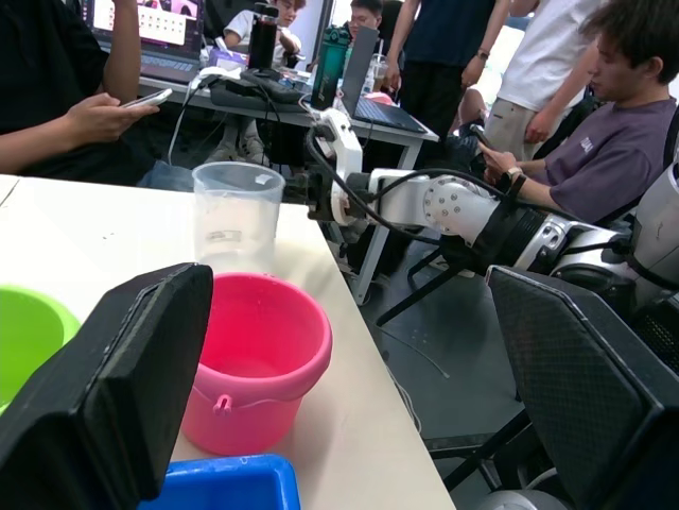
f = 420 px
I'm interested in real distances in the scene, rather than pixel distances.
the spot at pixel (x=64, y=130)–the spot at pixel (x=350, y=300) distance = 28.2 inches
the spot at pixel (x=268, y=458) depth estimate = 7.6 inches
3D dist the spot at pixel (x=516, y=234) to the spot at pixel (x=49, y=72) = 37.9 inches
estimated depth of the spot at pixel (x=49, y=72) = 33.3 inches
